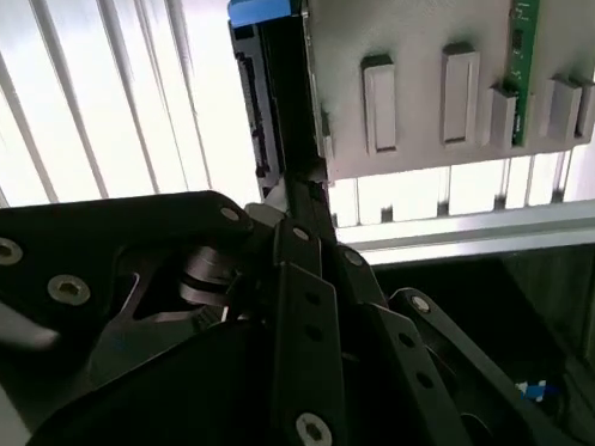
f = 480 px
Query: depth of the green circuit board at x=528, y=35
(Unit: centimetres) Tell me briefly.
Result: Somewhere near 26.0 cm.
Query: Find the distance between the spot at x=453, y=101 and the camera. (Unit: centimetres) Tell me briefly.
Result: Depth: 29.1 cm.
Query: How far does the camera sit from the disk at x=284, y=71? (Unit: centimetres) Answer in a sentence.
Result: That's 14.3 cm.
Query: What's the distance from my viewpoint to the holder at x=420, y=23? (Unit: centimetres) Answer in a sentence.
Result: It's 27.6 cm away.
